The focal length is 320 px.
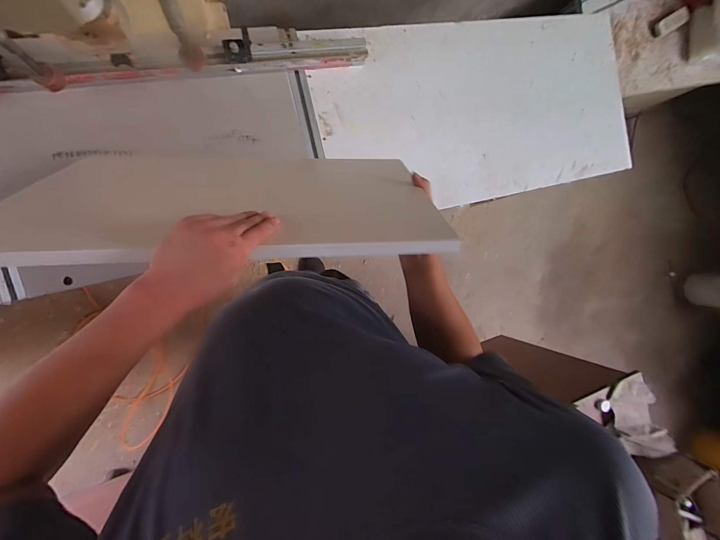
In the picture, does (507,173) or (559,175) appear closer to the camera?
(507,173)

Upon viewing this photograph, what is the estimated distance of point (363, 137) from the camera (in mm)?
876

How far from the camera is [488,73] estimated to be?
99.2cm

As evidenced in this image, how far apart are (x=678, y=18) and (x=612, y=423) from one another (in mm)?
2264

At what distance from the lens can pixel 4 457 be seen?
276 millimetres

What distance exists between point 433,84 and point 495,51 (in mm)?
290

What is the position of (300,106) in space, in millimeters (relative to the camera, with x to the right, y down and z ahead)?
(-144, -396, 770)

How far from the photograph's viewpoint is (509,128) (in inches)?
39.44

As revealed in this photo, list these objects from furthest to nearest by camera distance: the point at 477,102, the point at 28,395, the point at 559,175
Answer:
the point at 559,175 > the point at 477,102 > the point at 28,395

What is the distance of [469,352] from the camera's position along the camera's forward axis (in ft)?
1.684

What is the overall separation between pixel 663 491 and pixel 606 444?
1.282m

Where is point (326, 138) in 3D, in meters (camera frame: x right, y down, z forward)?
(-0.084, -0.333, 0.800)

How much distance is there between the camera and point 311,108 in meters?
0.780

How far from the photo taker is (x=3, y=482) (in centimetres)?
27.3

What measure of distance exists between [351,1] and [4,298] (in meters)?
1.364

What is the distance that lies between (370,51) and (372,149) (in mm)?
240

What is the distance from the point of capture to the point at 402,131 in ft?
2.943

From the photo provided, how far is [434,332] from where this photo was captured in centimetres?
55.1

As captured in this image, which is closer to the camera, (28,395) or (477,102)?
(28,395)

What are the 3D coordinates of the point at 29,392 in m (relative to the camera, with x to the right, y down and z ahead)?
(-0.305, 0.113, 0.292)

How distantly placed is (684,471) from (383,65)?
1.609m

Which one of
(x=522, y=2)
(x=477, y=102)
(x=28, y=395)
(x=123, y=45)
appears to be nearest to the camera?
(x=28, y=395)

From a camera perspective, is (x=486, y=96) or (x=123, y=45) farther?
(x=486, y=96)
